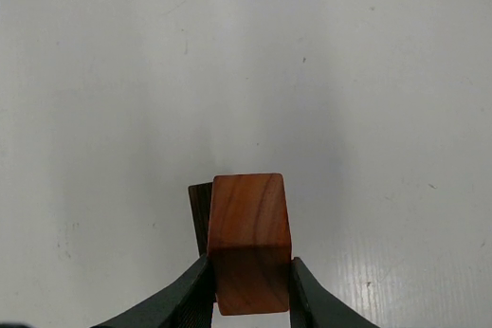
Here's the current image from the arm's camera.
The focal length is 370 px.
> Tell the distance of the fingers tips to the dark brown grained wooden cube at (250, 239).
2.0 centimeters
